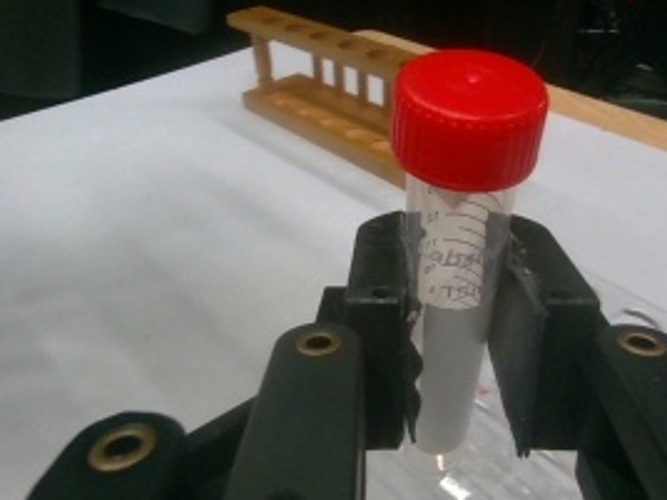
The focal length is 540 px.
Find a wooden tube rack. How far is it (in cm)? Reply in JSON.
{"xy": [319, 105], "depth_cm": 46.7}
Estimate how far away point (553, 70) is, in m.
1.592
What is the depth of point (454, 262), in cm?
7.4
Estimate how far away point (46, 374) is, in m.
0.263
